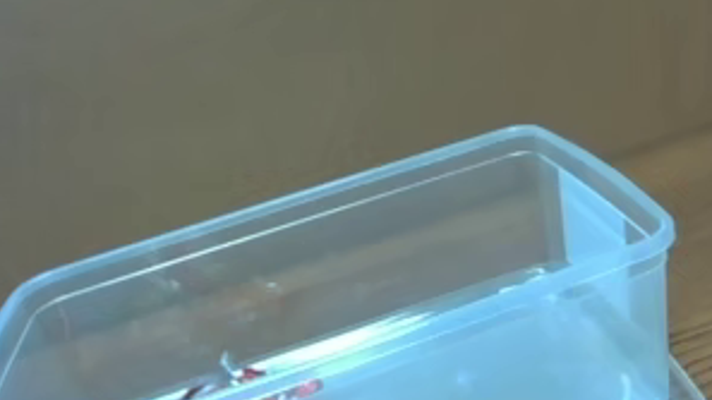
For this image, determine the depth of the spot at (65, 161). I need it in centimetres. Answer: It's roughly 58.8 centimetres from the lens.
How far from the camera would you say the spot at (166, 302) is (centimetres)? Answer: I'd estimate 47.6 centimetres.
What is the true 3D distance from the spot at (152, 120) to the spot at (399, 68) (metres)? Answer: I get 0.188 metres.
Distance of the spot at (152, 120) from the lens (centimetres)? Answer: It's about 59.0 centimetres away.
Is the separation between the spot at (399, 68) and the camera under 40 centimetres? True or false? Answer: false
